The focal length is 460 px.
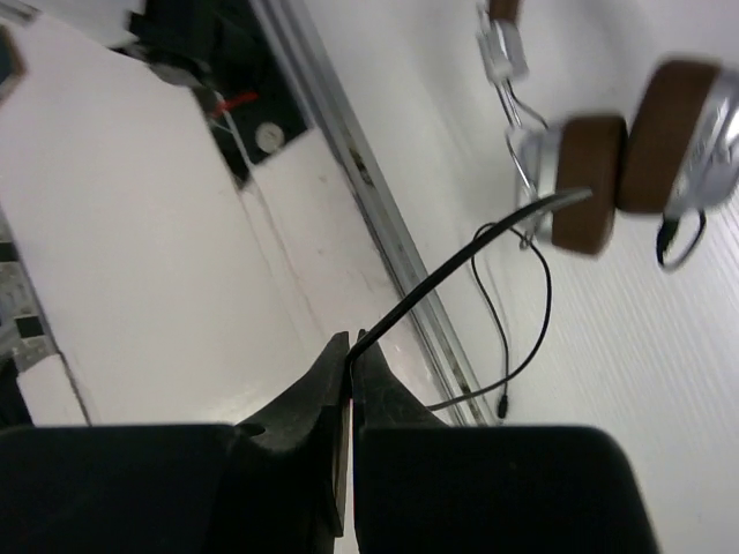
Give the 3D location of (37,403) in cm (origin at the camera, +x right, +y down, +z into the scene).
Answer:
(-48.7, 17.9, 65.7)

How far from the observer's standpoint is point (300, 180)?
446 millimetres

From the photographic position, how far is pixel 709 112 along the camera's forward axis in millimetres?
188

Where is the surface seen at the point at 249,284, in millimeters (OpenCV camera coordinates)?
(-130, 4, 488)

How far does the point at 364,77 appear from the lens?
41.3 cm

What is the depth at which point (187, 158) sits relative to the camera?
0.510m

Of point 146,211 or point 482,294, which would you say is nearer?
point 482,294

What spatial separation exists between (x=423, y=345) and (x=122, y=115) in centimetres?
45.1

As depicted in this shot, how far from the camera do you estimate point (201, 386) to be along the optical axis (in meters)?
0.528

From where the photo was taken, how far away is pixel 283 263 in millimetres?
467

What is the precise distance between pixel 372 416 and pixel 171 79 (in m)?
0.413

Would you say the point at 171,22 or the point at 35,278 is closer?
the point at 171,22

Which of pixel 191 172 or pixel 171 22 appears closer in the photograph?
pixel 171 22

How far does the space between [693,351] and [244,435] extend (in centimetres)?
38.1

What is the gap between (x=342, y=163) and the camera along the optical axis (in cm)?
43.0

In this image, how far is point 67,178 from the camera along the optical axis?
59.6cm

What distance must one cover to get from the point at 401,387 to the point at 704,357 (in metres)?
0.328

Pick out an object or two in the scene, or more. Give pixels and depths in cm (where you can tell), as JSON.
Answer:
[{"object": "metal rail", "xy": [381, 208], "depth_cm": 41.8}, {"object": "thin dark cable", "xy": [462, 260]}, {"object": "earcups", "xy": [629, 162], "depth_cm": 20.5}]
